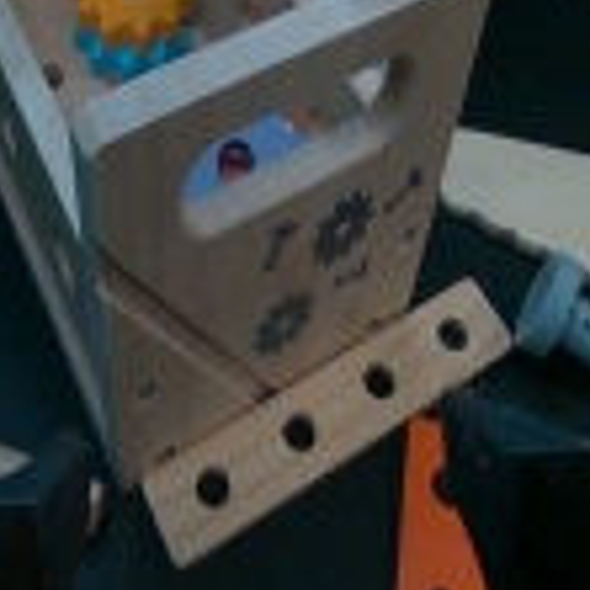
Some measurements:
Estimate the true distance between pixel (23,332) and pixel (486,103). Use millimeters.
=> Just about 212 mm.
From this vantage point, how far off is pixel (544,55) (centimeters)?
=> About 39.3 cm from the camera.
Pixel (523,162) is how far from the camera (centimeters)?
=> Looks like 35.4 cm.
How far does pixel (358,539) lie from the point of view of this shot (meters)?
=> Its depth is about 0.271 m.
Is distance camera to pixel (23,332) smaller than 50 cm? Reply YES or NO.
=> YES
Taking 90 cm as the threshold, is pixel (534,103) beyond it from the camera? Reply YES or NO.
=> NO
